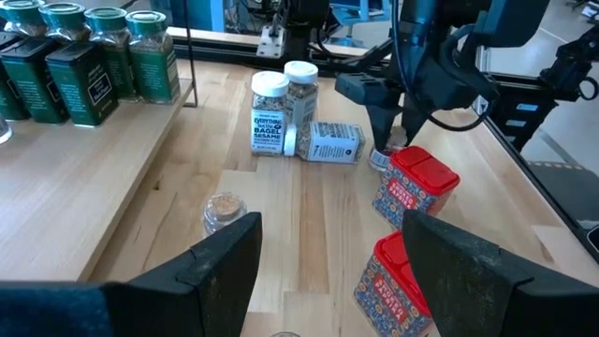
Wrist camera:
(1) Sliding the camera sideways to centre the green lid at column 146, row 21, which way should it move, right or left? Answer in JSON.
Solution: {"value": "left"}
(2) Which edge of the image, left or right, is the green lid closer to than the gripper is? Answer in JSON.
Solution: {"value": "left"}
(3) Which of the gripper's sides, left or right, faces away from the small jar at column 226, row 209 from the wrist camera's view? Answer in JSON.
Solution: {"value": "right"}
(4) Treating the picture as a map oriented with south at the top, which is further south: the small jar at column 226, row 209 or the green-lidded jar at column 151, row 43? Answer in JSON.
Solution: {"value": "the green-lidded jar"}
